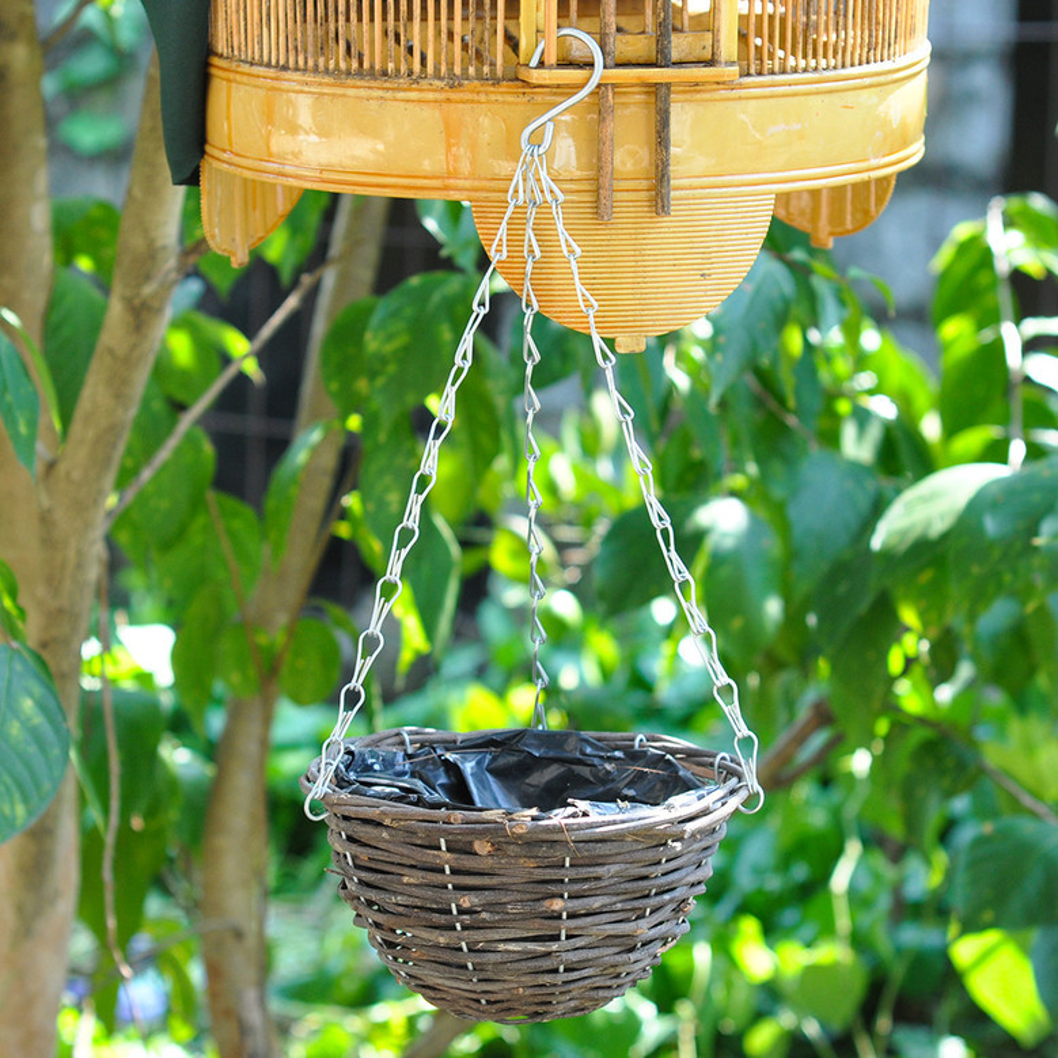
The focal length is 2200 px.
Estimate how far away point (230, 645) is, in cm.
179.5
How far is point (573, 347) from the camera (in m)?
1.645
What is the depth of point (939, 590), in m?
1.565
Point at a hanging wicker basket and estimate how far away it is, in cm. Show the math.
Location: (567, 844)
Endpoints: (519, 1020), (567, 29)
Size in pixels = √((567 − 519)² + (1020 − 29)²) = 992 px
Physical size ≈ 52.0 cm
Depth = focal length × physical size / size in pixels = 2200 × 52.0 / 992 = 115.3 cm
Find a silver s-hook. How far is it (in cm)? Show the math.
Location: (572, 98)
Endpoints: (527, 150), (591, 37)
Size in pixels = √((591 − 527)² + (150 − 37)²) = 130 px
Physical size ≈ 6.6 cm
Depth = focal length × physical size / size in pixels = 2200 × 6.6 / 130 = 111.7 cm
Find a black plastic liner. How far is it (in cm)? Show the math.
Location: (518, 774)
Endpoints: (336, 772), (708, 782)
Size in pixels = √((708 − 336)² + (782 − 772)²) = 372 px
Physical size ≈ 22.6 cm
Depth = focal length × physical size / size in pixels = 2200 × 22.6 / 372 = 133.7 cm
